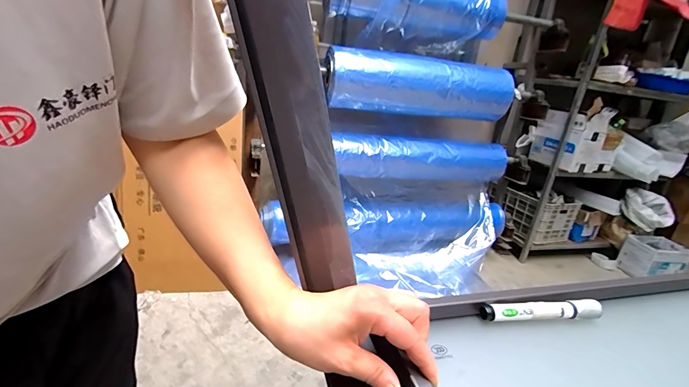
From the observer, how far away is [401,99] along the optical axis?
1745 millimetres

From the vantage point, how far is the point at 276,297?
0.264 metres

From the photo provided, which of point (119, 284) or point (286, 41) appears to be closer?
point (286, 41)

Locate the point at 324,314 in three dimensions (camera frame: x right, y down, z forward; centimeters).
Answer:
(-1.5, 8.9, 25.2)

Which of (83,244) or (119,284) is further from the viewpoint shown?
(119,284)

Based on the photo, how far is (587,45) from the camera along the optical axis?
208.9 centimetres

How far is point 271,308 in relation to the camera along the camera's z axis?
26.0 centimetres

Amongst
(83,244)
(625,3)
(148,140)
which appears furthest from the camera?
(625,3)

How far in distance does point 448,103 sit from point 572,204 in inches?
46.03

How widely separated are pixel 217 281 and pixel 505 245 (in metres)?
1.903

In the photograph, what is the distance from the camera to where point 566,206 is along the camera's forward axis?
2275 millimetres

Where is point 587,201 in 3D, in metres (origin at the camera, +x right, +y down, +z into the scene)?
(1.676, 0.058, 2.387)

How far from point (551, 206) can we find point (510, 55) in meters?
1.065

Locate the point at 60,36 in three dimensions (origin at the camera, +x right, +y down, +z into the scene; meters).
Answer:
(-0.149, -0.082, 0.181)

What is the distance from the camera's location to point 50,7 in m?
0.171

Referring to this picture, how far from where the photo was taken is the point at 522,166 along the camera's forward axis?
2232mm

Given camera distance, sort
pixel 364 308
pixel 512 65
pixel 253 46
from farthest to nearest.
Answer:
1. pixel 512 65
2. pixel 364 308
3. pixel 253 46

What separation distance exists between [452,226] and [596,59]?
1.344 metres

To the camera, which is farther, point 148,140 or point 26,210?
point 148,140

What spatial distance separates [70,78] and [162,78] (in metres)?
0.063

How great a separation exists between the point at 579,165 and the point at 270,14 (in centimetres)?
242.4

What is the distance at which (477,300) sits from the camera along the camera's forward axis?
0.350 meters

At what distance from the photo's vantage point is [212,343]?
138.0 centimetres
